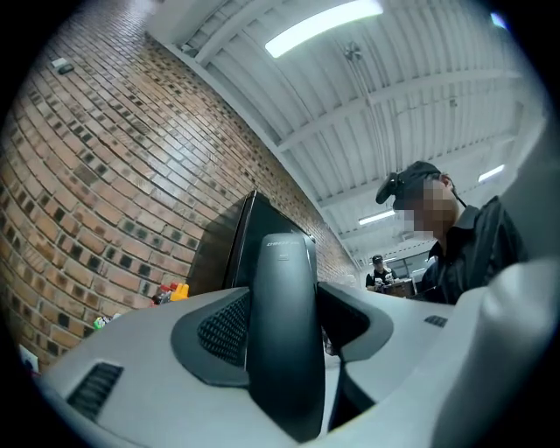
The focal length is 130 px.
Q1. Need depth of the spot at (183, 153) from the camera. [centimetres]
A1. Maybe 57.4 cm.

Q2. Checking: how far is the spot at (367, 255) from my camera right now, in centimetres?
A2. Approximately 384.5 cm.

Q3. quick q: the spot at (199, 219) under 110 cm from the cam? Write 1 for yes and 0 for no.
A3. 1

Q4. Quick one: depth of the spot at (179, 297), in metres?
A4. Approximately 0.217 m.

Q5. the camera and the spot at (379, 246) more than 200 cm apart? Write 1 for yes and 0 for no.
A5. 1

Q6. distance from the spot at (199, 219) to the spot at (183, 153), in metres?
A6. Close to 0.387 m.

